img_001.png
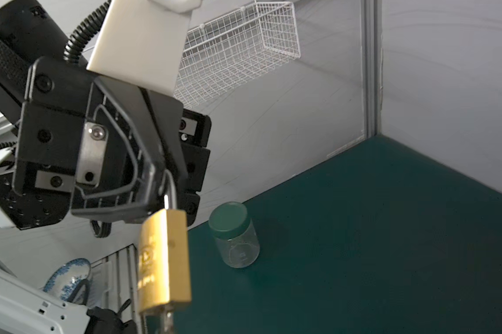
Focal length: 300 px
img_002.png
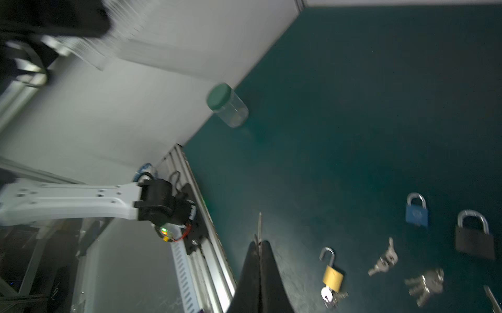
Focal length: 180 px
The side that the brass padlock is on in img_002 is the right.
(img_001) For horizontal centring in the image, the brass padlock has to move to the right.
